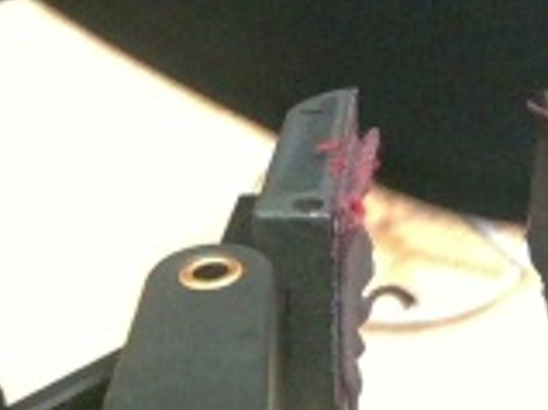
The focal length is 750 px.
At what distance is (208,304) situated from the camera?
0.07 meters

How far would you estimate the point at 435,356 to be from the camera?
0.28 metres

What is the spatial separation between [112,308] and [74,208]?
0.07 metres

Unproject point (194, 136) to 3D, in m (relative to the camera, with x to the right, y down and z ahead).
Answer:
(-0.040, -0.036, 0.397)

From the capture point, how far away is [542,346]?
0.28 m

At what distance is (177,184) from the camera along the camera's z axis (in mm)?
367

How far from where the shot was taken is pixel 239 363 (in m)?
0.06

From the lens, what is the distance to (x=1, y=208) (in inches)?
14.14

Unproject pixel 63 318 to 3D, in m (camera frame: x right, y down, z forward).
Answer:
(-0.079, 0.043, 0.307)

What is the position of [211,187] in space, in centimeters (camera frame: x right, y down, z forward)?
(-2.8, -0.9, 36.3)

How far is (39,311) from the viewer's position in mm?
311

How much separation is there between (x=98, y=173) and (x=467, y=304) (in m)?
0.19

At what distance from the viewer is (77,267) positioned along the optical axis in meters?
0.33

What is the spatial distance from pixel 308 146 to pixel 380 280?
0.742ft

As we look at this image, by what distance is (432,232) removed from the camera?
0.33 m
